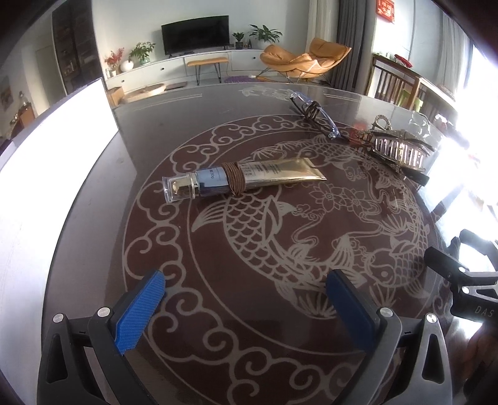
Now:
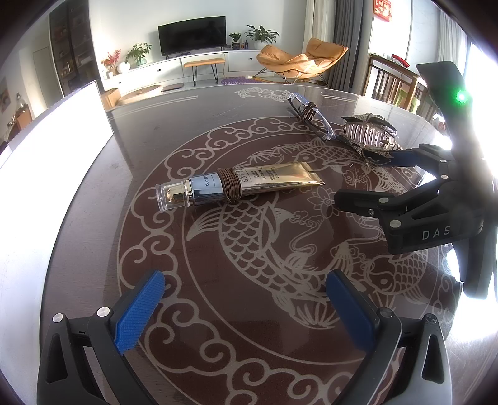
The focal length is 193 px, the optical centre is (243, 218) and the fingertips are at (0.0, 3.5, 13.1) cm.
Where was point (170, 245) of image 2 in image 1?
[175, 236]
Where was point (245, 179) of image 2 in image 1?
[249, 172]
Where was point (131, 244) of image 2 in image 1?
[137, 235]
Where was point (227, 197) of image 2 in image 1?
[232, 189]
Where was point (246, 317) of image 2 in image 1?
[249, 306]
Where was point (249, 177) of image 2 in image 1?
[253, 170]
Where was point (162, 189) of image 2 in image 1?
[169, 182]
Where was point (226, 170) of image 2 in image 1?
[231, 164]
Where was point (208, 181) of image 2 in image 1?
[213, 174]
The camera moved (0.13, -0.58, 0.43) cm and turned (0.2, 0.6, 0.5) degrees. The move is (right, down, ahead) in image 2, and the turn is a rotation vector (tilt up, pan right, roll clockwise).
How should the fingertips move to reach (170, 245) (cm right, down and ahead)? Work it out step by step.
Same point in image 1: (175, 236)
Lens distortion: small
Corrected for the turn = (175, 236) rotated by (-0.2, -0.6, -0.5) degrees = (173, 237)
Shift in y = 237 - 245 = -8 px, too small to triangulate
Depth ~ 14.1 cm
Right of the camera ~ -5.7 cm
Down from the camera ~ 2.2 cm
Offset = (right, down, depth) - fingertips = (-5.7, 2.2, 14.1) - (0.0, 3.5, 13.1) = (-5.7, -1.3, 1.0) cm
Between the fingers? no
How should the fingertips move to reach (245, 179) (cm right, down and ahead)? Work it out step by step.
Same point in image 1: (249, 172)
Lens distortion: small
Corrected for the turn = (249, 172) rotated by (-0.2, -0.6, -0.5) degrees = (247, 173)
Shift in y = 173 - 179 = -6 px, too small to triangulate
Depth ~ 15.2 cm
Right of the camera = (x - centre x) * depth / focal length = (245 - 243) * 15.2 / 193 = 0.2 cm
Down from the camera = (y - centre y) * depth / focal length = (179 - 218) * 15.2 / 193 = -3.1 cm
Offset = (right, down, depth) - fingertips = (0.2, -3.1, 15.2) - (0.0, 3.5, 13.1) = (0.2, -6.6, 2.1) cm
Between the fingers? no
